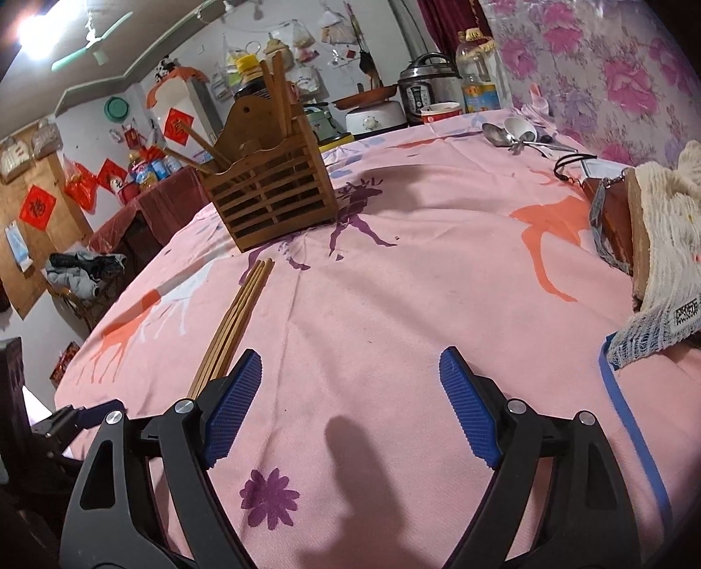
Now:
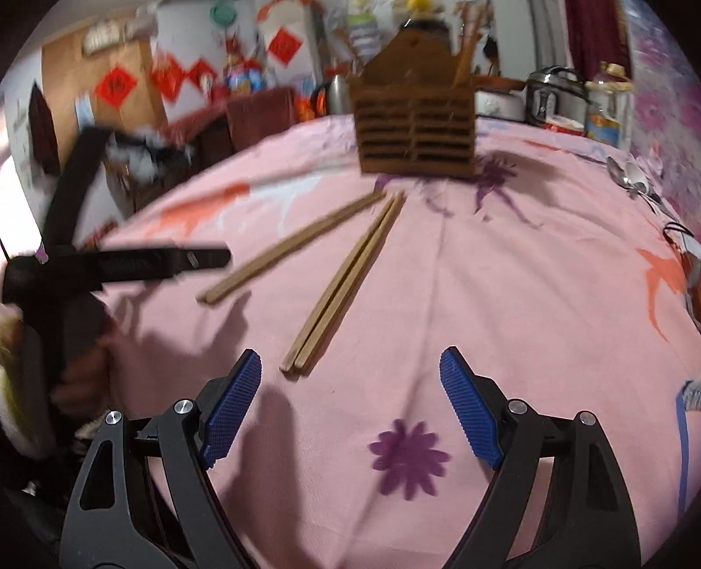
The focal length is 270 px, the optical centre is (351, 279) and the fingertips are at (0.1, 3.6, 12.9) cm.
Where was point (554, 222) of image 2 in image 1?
[409, 231]
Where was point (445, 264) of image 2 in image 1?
[295, 321]
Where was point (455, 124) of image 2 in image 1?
[299, 175]
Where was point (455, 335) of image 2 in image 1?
[299, 390]
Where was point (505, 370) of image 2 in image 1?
[343, 412]
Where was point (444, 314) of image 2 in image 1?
[291, 372]
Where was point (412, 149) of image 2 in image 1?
[271, 213]
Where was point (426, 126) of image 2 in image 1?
[275, 187]
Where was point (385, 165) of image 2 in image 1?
[256, 236]
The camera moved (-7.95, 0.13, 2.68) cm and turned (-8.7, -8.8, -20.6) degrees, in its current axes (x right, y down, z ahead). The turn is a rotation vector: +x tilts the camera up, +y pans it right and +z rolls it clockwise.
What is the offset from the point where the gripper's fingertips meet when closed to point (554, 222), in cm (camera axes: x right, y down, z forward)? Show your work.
Same point in image 1: (409, 231)
Lens distortion: too large to triangulate
Depth ≈ 19.7 cm
Right of the camera ≈ 19.1 cm
Down from the camera ≈ -5.4 cm
Offset = (right, down, depth) - fingertips = (19.1, -5.4, 19.7) - (0.1, 3.6, 12.9) = (19.0, -9.0, 6.8) cm
Between the fingers? no
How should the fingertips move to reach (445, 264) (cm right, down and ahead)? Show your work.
Same point in image 1: (295, 321)
Lens distortion: small
With the camera's turn undone = (295, 321) rotated by (8.7, 8.8, 20.6) degrees = (333, 266)
Shift in x = 333 - 445 = -112 px
Pixels from centre = 333 - 351 = -18 px
Depth = (focal length × move right - pixels from centre × move ahead) / shift = (270 × (-7.95) - (-18) × 2.68) / (-112) = (-2146.5 - (-48.24)) / (-112) = -2098.26 / (-112) = 18.7 cm
Right of the camera ≈ 6.8 cm
Down from the camera ≈ -1.1 cm
Offset = (right, down, depth) - fingertips = (6.8, -1.1, 18.7) - (0.1, 3.6, 12.9) = (6.7, -4.7, 5.8) cm
Between the fingers? no
